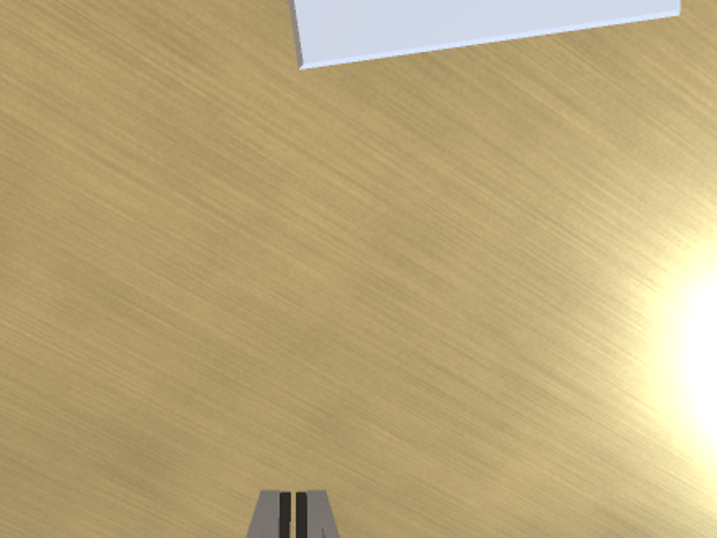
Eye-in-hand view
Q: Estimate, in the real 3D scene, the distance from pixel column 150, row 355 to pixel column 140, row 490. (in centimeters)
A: 4.0 cm
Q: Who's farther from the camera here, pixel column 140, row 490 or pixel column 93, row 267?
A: pixel column 140, row 490
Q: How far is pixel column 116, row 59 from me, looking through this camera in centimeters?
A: 11.5 cm
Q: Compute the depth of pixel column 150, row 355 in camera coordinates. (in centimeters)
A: 14.5 cm
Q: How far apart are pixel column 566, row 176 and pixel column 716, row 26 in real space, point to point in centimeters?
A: 3.5 cm
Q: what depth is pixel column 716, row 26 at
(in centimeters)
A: 11.7 cm
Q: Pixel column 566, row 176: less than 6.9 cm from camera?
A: no
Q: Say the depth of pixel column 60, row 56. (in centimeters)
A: 11.5 cm
